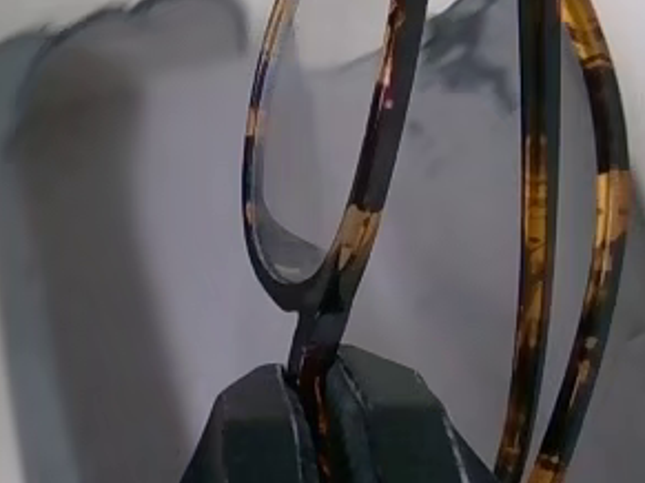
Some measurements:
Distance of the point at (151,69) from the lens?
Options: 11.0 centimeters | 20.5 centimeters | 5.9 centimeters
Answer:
20.5 centimeters
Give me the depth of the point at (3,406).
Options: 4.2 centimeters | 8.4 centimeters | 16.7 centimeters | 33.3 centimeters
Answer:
16.7 centimeters
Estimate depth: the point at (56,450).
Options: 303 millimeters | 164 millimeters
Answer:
164 millimeters
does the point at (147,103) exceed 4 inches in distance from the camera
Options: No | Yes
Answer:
Yes
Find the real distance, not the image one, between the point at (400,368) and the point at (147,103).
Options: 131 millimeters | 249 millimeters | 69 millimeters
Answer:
131 millimeters
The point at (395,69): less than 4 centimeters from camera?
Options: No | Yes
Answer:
No
